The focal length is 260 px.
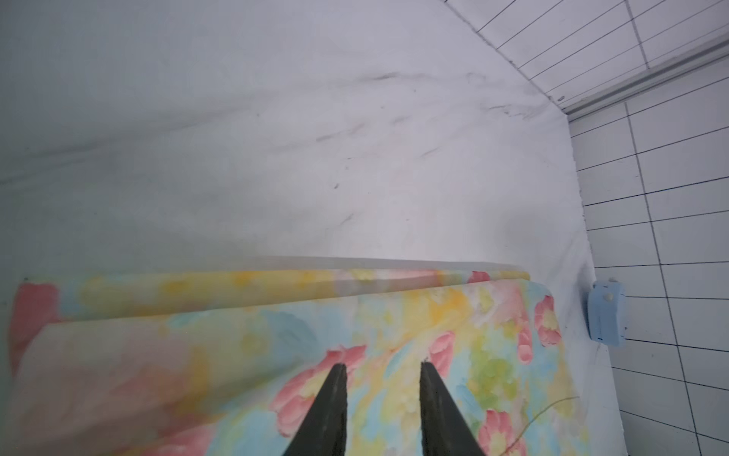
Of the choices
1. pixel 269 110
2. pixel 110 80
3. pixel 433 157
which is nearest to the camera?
pixel 110 80

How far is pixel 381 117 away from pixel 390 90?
28 millimetres

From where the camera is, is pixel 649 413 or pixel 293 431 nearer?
pixel 293 431

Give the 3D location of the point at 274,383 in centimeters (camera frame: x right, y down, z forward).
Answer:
(-5.1, 7.1, 12.5)

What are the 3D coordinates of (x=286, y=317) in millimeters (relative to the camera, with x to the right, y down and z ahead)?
(-48, 43, 134)

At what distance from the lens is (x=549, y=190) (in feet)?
1.317

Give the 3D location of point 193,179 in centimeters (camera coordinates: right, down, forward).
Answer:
(-8.6, -2.2, 12.0)

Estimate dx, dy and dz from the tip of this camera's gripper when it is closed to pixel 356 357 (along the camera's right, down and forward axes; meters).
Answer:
(-0.012, 0.021, 0.058)

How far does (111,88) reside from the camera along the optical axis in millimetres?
107

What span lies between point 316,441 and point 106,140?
13.2cm

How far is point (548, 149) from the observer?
16.87 inches

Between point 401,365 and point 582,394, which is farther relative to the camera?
point 582,394

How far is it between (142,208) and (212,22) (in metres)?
0.097

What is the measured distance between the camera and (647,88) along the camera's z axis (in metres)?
0.490

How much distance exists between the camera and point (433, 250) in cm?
21.2

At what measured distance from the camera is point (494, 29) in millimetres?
371

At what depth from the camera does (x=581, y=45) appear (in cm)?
41.7

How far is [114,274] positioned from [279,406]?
88 millimetres

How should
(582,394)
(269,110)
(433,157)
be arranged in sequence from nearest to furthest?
(269,110) < (433,157) < (582,394)

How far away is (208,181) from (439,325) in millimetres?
170

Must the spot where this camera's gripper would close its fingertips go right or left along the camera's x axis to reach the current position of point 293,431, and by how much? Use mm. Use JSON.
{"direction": "left", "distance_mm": 41}

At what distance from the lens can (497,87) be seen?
0.337 m

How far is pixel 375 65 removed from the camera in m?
0.201

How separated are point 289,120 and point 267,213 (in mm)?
55

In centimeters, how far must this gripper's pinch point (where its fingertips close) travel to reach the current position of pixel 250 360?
6.4

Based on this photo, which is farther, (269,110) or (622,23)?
(622,23)

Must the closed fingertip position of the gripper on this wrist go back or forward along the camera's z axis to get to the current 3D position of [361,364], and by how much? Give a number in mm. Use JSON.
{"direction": "forward", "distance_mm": 59}
